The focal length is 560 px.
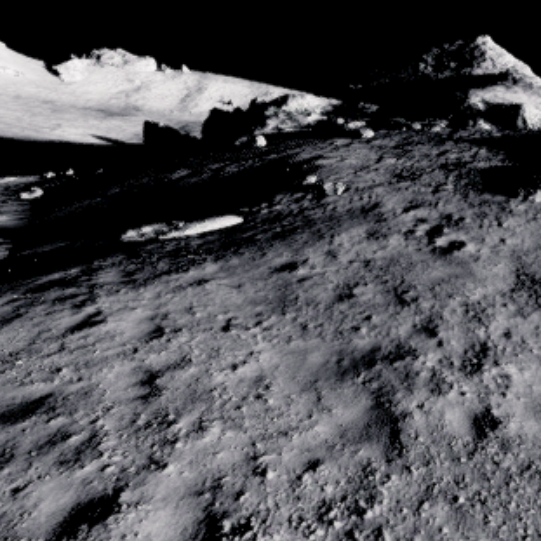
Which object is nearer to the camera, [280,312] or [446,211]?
[280,312]

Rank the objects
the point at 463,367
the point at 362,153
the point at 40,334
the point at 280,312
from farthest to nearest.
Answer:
the point at 362,153 > the point at 280,312 > the point at 40,334 > the point at 463,367

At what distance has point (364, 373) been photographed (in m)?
7.55

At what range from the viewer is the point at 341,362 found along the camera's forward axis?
7.85 meters

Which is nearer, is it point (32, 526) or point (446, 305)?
point (32, 526)

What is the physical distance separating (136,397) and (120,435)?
0.75m

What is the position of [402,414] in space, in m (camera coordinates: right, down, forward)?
(1.60, 1.68, 6.60)

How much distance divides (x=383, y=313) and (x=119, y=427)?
460 centimetres

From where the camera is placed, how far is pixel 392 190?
59.3ft

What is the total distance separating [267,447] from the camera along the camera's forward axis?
6121mm

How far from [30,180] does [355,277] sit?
19114 millimetres

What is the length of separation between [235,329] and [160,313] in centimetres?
132

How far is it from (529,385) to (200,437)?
426 cm

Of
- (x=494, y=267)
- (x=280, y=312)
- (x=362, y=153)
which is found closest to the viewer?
(x=280, y=312)

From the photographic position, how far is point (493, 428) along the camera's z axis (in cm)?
634

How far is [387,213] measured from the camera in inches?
614

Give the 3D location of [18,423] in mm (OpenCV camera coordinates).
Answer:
(-2516, 1533, 6593)

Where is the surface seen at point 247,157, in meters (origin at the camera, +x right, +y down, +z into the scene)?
(-0.85, -5.19, 25.33)

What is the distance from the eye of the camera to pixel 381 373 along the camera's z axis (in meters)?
7.53

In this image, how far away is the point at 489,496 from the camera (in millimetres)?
5295

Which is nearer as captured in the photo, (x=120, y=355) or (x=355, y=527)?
(x=355, y=527)

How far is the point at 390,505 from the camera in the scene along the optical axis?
17.2 feet

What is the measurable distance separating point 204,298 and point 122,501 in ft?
16.3
